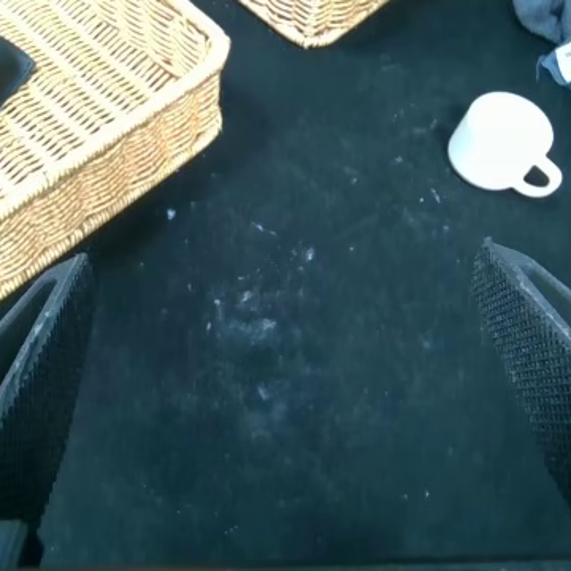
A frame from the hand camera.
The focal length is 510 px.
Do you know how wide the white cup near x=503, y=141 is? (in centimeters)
~6.0 cm
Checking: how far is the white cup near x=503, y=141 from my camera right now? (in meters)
~0.325 m
